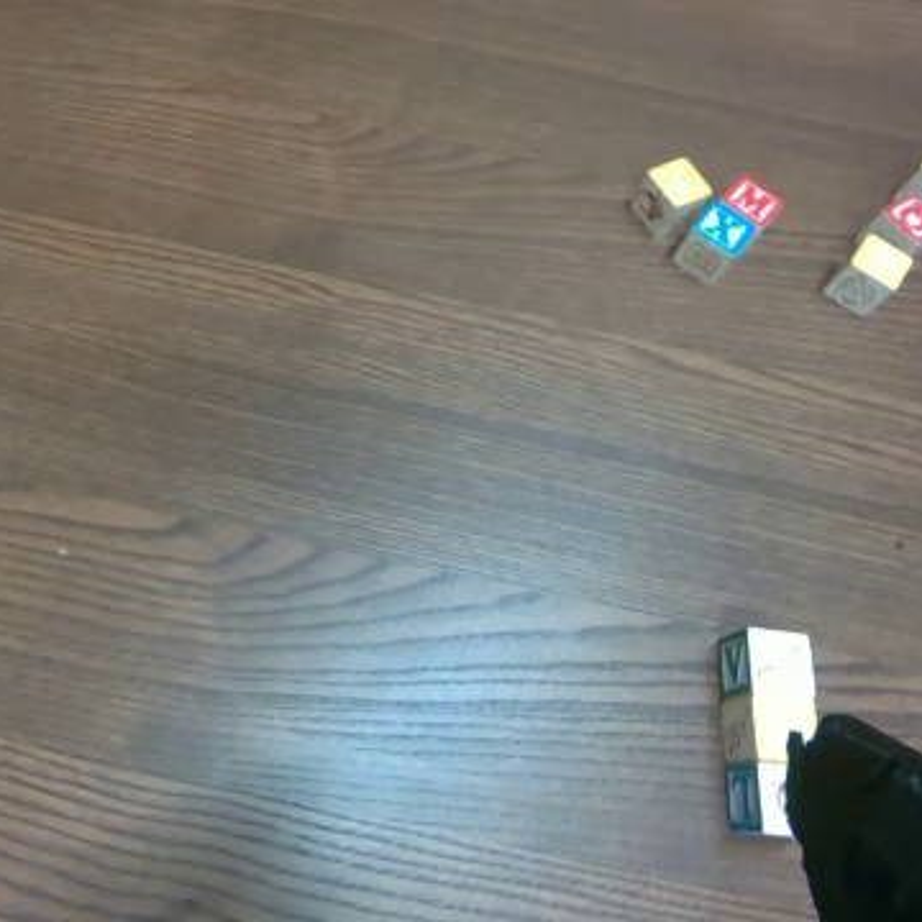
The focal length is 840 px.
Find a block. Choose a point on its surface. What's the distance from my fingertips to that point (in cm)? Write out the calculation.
Where the fingertips would meet: pixel (351, 757), depth ≈ 9.5 cm
Block: pixel (672, 193), depth ≈ 49.4 cm
Forward = object depth - fingertip depth = 49.4 - 9.5 = 39.9 cm
Right of the fingertips ≈ 18.7 cm
Down from the fingertips ≈ -19.5 cm
Straight-line distance = √(forward² + right² + down²) = √(39.9² + 18.7² + (-19.5)²) = 48.2 cm
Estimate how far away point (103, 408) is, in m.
0.438
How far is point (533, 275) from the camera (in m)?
0.497
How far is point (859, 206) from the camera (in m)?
0.544
